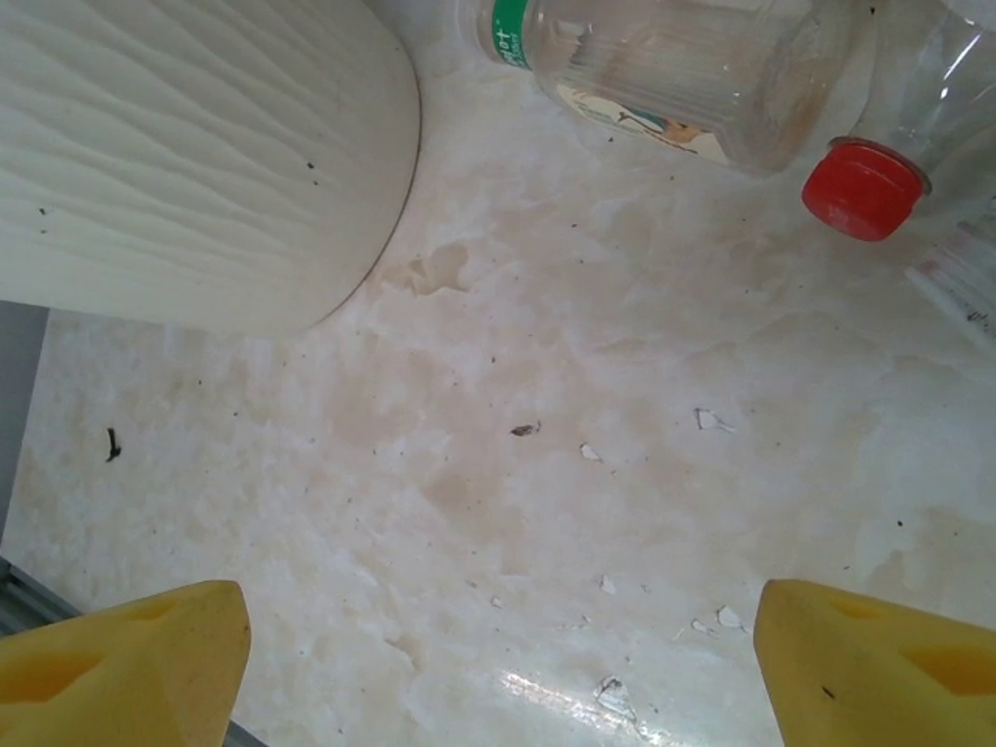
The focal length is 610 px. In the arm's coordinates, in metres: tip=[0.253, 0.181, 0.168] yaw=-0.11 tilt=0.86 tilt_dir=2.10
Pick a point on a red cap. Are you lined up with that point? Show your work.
Red cap: at (862, 190)
Spot straight below the gripper: (750, 549)
Gap right in the image ~ 0.051 m
Gap up in the image ~ 0.105 m
Image right, in the arm's axes = (cos(yaw), sin(yaw)) = (cos(-0.11), sin(-0.11)) = (0.994, -0.110)
Image up, in the arm's axes = (-sin(yaw), cos(yaw)) = (0.110, 0.994)
Move = gap right * image right + gap up * image up = 0.051 * (0.994, -0.110) + 0.105 * (0.110, 0.994) = (0.062, 0.099) m
Goal = tip + move = (0.253, 0.181) + (0.062, 0.099) = (0.315, 0.280) m
Distance to move = sqrt(0.062**2 + 0.099**2) = 0.117 m
Lined up (within 0.02 m)? 0.117 >= 0.02, so no
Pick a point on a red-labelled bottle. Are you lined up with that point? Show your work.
Red-labelled bottle: at (931, 100)
Spot straight below the gripper: (750, 549)
Gap right in the image ~ 0.070 m
Gap up in the image ~ 0.128 m
Image right, in the arm's axes = (cos(yaw), sin(yaw)) = (cos(-0.11), sin(-0.11)) = (0.994, -0.110)
Image up, in the arm's axes = (-sin(yaw), cos(yaw)) = (0.110, 0.994)
Move = gap right * image right + gap up * image up = 0.070 * (0.994, -0.110) + 0.128 * (0.110, 0.994) = (0.084, 0.120) m
Goal = tip + move = (0.253, 0.181) + (0.084, 0.120) = (0.337, 0.301) m
Distance to move = sqrt(0.084**2 + 0.120**2) = 0.146 m
Lined up (within 0.02 m)? 0.146 >= 0.02, so no
